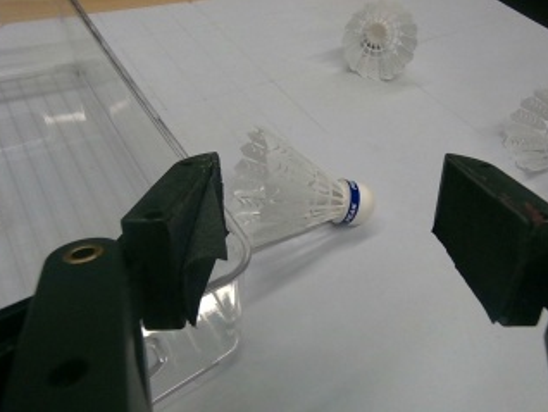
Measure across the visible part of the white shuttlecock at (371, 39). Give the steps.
True size ≈ 6.2 cm
Edge pixels: (343, 39), (416, 39)
Size in pixels = 416 - 343 = 73 px
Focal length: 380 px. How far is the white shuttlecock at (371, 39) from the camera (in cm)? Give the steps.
Depth = focal length · true size / size in pixels = 380 · 6.2 / 73 = 32.3 cm
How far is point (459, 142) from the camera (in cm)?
29.8
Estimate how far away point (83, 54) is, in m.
0.290
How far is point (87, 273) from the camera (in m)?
0.067
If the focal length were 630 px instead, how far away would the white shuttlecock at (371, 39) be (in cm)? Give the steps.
Depth = focal length · true size / size in pixels = 630 · 6.2 / 73 = 53.5 cm
